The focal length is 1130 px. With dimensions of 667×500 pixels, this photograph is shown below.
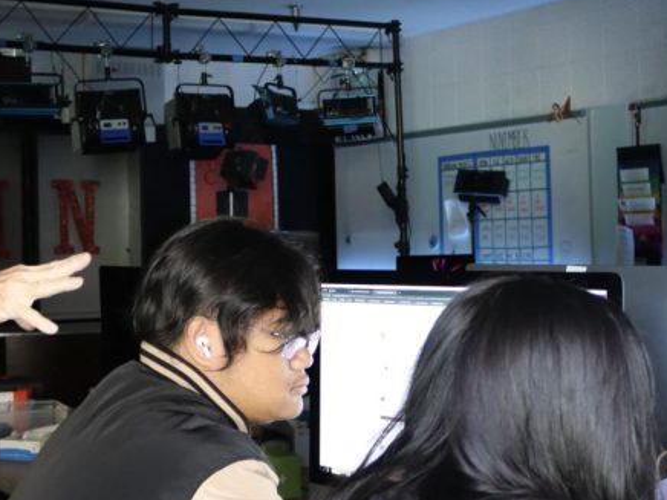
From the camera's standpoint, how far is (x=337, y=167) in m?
10.2

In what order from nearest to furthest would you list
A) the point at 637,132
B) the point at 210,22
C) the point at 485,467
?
the point at 485,467 → the point at 637,132 → the point at 210,22

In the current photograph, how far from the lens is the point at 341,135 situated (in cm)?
876

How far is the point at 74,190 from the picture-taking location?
902 centimetres

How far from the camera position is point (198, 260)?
1501 mm

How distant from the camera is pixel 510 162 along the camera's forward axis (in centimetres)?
858

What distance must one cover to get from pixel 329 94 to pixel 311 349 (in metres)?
8.59

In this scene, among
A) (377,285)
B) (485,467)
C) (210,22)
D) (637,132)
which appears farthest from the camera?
(210,22)

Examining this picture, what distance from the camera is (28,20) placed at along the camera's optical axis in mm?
8606

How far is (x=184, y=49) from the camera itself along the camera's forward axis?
9786mm

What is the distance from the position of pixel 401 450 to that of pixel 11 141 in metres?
8.43

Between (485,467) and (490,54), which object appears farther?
(490,54)

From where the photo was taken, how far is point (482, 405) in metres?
0.95

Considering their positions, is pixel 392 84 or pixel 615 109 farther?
pixel 392 84

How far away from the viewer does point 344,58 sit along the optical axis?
8.55 m

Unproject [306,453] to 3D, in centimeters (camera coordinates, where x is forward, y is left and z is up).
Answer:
(254, 6, -46)

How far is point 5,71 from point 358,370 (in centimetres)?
776

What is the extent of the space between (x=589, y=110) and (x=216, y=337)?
269 inches

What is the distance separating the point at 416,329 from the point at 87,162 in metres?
7.61

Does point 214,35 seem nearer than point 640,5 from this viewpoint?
No

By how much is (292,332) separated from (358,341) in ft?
1.48

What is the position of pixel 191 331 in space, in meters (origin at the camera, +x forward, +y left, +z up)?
(1.48, 0.19, -0.11)

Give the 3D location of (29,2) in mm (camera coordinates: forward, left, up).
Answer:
(7517, 2056, 1683)
